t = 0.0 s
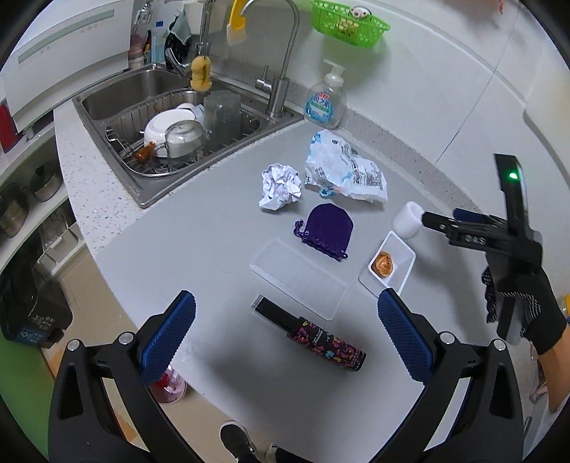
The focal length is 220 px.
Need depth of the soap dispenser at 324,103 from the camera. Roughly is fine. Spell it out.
Forty centimetres
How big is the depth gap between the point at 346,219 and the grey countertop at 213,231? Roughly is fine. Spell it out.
Four centimetres
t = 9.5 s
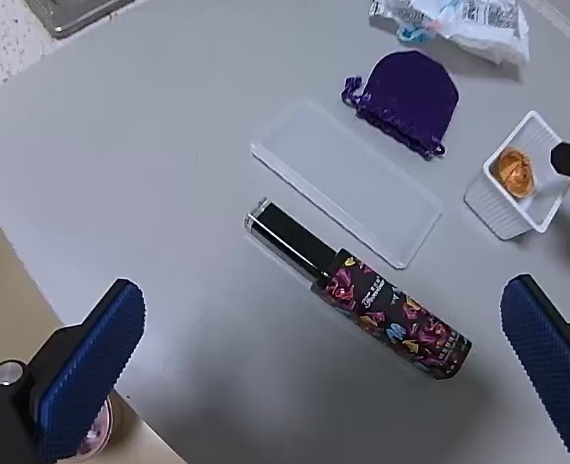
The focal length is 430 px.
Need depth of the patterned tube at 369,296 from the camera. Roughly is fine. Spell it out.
Nineteen centimetres
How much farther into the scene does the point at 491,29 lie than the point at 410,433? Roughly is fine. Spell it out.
Seven centimetres
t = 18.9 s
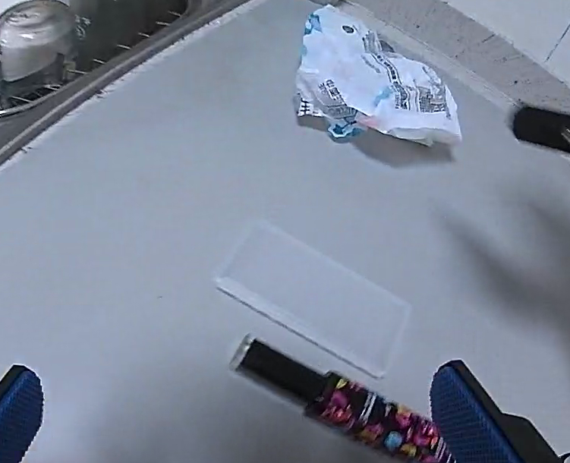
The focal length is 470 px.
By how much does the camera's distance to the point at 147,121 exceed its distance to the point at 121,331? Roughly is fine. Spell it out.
Nine centimetres
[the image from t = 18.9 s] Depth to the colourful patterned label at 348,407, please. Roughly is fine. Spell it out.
Twenty-one centimetres
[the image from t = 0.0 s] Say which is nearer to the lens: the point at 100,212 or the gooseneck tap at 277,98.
The point at 100,212
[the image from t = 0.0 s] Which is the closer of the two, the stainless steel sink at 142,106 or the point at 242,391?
The point at 242,391
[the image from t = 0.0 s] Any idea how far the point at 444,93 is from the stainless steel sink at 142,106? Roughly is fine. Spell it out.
Sixty-nine centimetres
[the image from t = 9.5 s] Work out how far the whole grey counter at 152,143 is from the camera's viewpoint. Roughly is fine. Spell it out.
Twenty-three centimetres
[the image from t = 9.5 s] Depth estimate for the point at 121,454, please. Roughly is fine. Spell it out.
Eighty-five centimetres
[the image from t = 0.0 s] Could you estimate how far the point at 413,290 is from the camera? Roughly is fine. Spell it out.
Twenty-six centimetres
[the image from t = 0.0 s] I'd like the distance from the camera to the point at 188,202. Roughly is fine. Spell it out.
Twenty-six centimetres
